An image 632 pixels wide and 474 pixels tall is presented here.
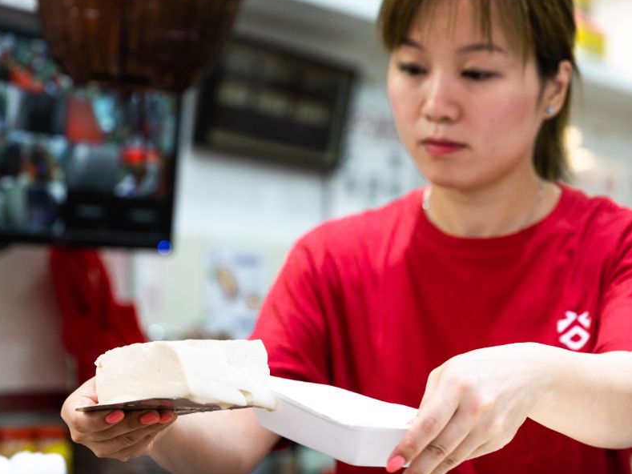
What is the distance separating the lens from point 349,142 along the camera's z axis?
3521 millimetres

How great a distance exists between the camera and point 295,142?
3.30 metres

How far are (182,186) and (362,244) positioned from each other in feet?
5.13

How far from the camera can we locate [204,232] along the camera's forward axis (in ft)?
10.2

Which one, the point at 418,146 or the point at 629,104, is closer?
the point at 418,146

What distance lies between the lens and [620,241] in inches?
58.7

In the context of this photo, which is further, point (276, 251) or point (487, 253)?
point (276, 251)

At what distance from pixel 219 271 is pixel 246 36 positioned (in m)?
0.69

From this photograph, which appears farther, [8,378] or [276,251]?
[276,251]

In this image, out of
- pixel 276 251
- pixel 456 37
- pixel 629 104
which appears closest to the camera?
pixel 456 37

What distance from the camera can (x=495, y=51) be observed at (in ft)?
4.81

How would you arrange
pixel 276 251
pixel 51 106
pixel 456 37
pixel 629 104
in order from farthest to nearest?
pixel 629 104
pixel 276 251
pixel 51 106
pixel 456 37

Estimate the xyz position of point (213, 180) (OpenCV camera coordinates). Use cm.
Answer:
(-30, -17, 316)

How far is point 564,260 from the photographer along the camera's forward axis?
151 cm

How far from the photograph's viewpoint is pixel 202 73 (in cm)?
194

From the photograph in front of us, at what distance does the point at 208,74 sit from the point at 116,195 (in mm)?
535

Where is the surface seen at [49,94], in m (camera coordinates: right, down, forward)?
(-0.63, -0.34, 2.56)

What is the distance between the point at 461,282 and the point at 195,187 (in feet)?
5.55

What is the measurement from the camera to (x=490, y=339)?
1.49m

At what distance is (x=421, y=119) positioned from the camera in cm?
148

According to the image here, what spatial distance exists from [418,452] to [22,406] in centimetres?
194

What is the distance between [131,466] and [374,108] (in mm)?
1569

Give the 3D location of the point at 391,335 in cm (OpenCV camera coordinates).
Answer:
(11, 14, 152)
